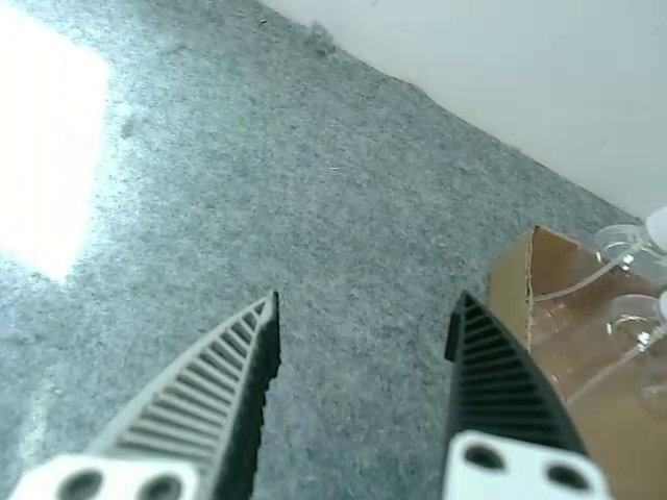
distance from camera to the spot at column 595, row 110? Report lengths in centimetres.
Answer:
The camera is 47.0 centimetres from the spot at column 595, row 110.
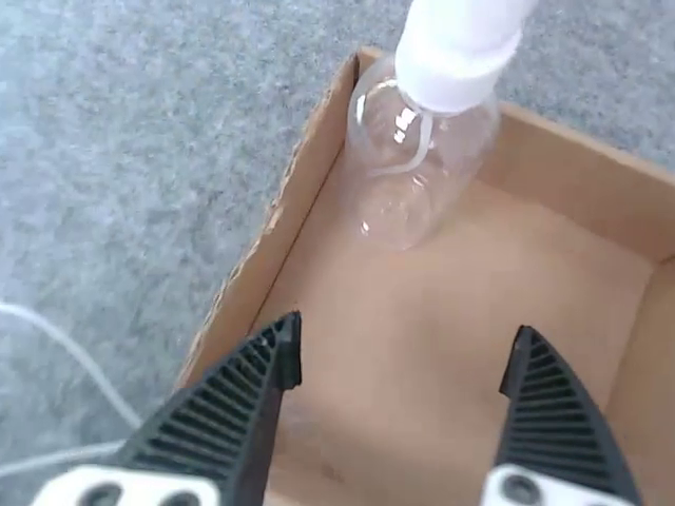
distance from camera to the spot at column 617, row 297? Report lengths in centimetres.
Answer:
The camera is 24.1 centimetres from the spot at column 617, row 297.
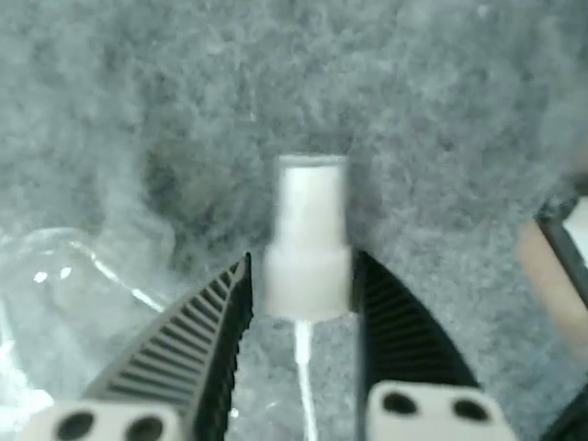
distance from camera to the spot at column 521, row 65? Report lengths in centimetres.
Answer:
The camera is 10.2 centimetres from the spot at column 521, row 65.
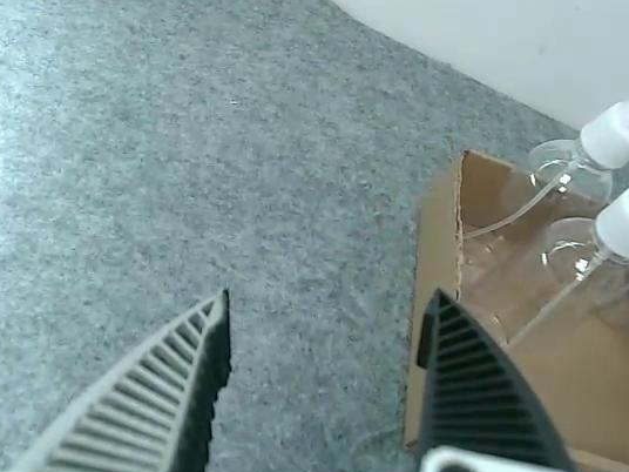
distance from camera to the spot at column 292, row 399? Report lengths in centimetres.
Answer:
The camera is 25.9 centimetres from the spot at column 292, row 399.
